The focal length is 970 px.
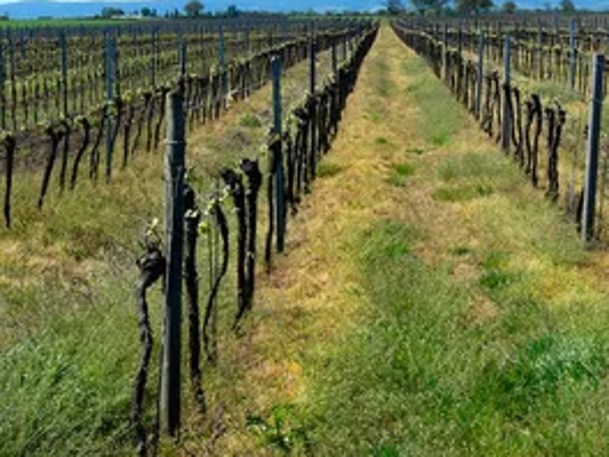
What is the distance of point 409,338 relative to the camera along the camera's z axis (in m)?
6.83

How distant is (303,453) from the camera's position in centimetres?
550

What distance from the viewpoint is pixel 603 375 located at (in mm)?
5981

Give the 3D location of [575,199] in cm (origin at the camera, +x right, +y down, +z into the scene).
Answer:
(357, -37, 1250)

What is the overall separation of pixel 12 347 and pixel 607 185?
945cm

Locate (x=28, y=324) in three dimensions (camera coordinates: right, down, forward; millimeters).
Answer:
(-1993, 690, 7552)

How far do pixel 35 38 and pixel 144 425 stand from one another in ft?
180

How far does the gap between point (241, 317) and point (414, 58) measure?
44695mm

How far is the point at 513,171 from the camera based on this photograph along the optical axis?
48.1 feet

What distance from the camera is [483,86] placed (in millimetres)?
23809

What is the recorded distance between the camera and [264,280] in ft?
32.1

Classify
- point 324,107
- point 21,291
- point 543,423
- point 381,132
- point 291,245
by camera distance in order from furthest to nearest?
point 381,132 → point 324,107 → point 291,245 → point 21,291 → point 543,423

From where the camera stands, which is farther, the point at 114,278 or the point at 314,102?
the point at 314,102

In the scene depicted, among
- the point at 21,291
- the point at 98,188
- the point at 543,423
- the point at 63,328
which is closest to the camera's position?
the point at 543,423

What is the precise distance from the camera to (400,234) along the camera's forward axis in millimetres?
10905

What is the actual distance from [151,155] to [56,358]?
1203 centimetres

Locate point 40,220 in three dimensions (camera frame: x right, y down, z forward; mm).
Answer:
(-3004, -111, 11768)

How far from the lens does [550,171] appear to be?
13.3 meters

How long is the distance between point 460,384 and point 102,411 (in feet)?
6.90

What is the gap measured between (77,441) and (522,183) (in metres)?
9.71

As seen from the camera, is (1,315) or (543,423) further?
(1,315)

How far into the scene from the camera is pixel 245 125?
21.6 meters

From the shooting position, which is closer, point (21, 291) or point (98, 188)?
point (21, 291)
